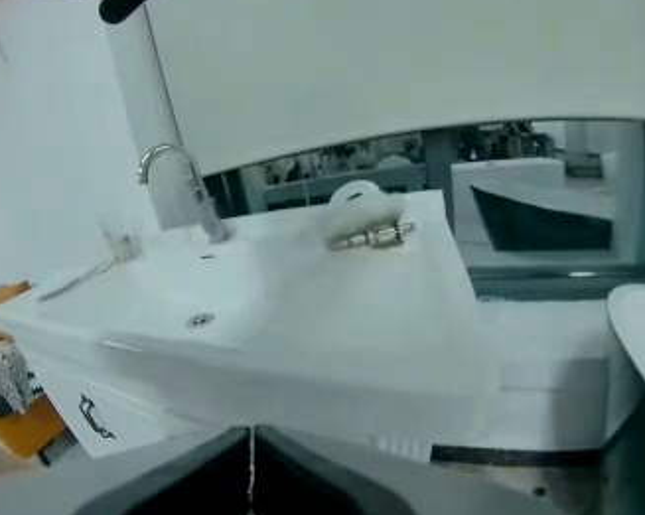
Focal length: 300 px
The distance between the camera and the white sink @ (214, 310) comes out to 56.5 centimetres.
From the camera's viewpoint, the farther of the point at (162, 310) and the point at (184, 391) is the point at (162, 310).
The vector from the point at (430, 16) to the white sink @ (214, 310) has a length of 83.5 centimetres.
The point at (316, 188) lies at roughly 145.8 centimetres from the camera.
